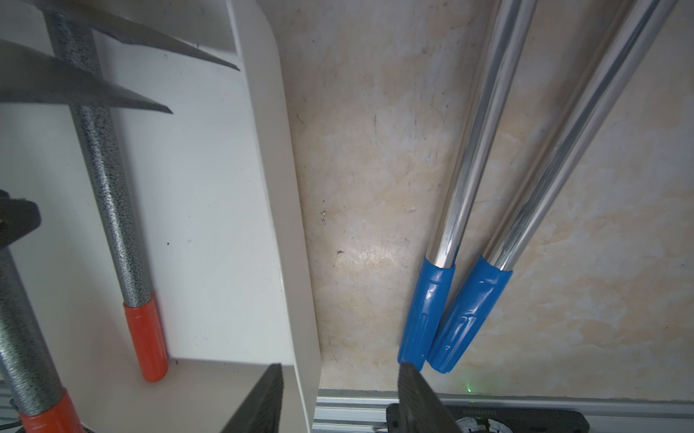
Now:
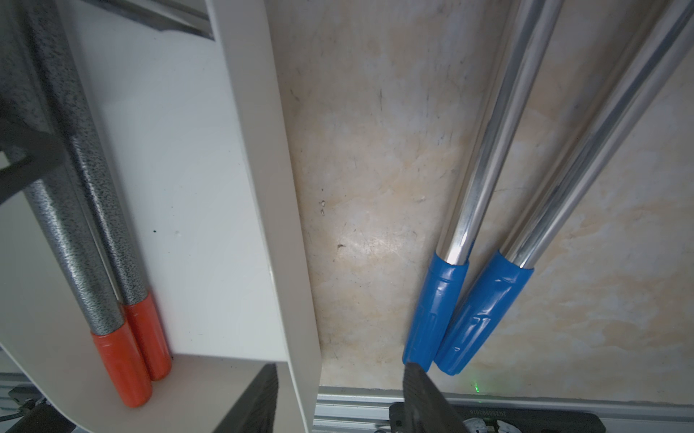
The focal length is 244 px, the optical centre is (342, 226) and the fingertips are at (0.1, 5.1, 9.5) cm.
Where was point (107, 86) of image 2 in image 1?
[133, 111]
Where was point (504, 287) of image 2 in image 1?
[487, 288]
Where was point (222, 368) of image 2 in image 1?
[224, 372]
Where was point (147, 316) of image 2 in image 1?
[149, 319]
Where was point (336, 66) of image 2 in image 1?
[336, 95]
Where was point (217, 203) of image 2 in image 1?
[228, 214]
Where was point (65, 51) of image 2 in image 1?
[100, 82]
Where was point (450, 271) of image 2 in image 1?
[439, 274]
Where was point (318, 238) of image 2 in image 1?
[319, 245]
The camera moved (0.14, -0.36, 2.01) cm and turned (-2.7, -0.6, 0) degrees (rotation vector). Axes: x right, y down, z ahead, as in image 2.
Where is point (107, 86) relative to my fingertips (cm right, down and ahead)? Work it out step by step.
In image 1: (133, 111)
Lens distortion: small
With the camera's turn undone = (133, 111) rotated by (2.7, 0.6, 0) degrees = (133, 98)
Disparity in x = 133 - 107 = 26 px
Pixels from centre = 133 - 342 = -209 px
Depth = (focal length · move right - pixels from centre · move ahead) / disparity = (244 · 0.14 - (-209) · 2.01) / 26 = (34.16 - (-420.09)) / 26 = 454.25 / 26 = 17.5 cm
Right of the camera ≈ -17.0 cm
Down from the camera ≈ -9.4 cm
From the fingertips = (right, down, depth) - fingertips = (-17.0, -9.4, 17.5) - (0.1, 5.1, 9.5) = (-17.1, -14.5, 8.0) cm
Between the fingers? no
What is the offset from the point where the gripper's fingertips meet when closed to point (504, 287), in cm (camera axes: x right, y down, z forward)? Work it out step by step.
In image 1: (487, 288)
Lens distortion: small
With the camera's turn undone = (487, 288) rotated by (2.7, 0.6, 0) degrees = (489, 276)
Disparity in x = 489 - 504 = -15 px
Pixels from centre = 489 - 342 = 147 px
Depth = (focal length · move right - pixels from centre · move ahead) / disparity = (244 · 0.14 - 147 · 2.01) / (-15) = (34.16 - 295.47) / (-15) = -261.31 / (-15) = 17.4 cm
Right of the camera ≈ 11.6 cm
Down from the camera ≈ 4.1 cm
From the fingertips = (right, down, depth) - fingertips = (11.6, 4.1, 17.4) - (0.1, 5.1, 9.5) = (11.5, -1.0, 7.9) cm
Between the fingers? no
